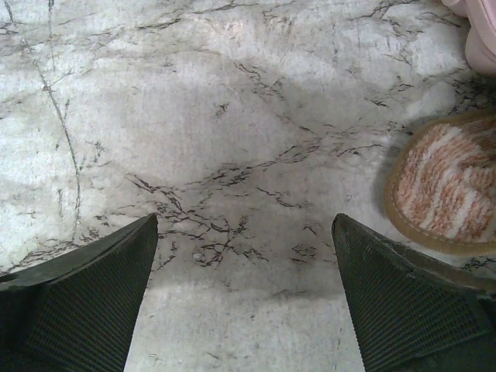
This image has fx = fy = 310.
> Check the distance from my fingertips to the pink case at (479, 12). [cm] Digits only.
18.6
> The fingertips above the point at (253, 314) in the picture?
yes
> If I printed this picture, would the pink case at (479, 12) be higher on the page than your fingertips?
yes
